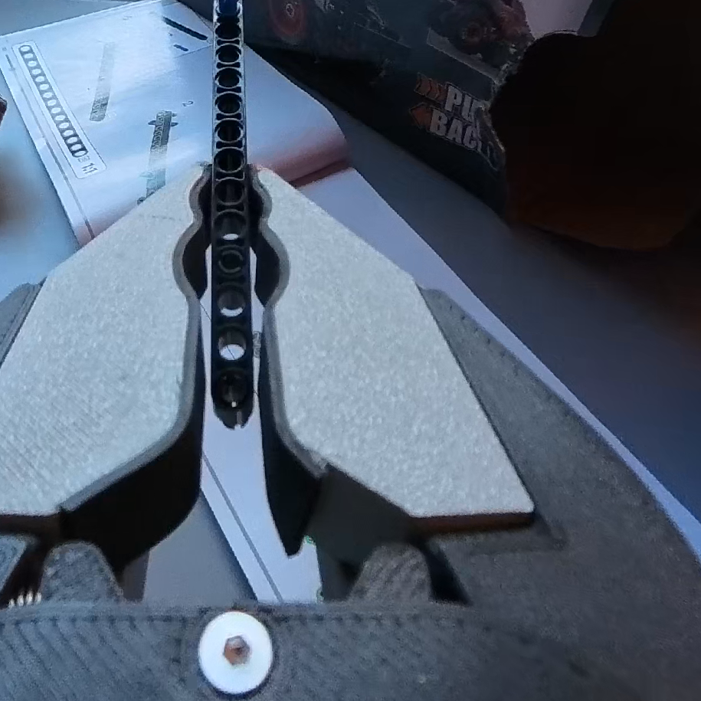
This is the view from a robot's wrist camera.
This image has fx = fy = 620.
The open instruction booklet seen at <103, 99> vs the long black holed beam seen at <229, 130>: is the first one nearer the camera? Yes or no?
no
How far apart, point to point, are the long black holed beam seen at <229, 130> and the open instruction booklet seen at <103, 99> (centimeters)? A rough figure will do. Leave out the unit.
21
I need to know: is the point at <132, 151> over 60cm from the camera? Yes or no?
no
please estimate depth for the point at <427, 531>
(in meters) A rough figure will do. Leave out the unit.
0.07
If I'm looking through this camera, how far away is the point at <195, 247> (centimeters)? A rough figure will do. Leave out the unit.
10
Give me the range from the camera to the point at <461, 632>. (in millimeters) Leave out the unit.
59
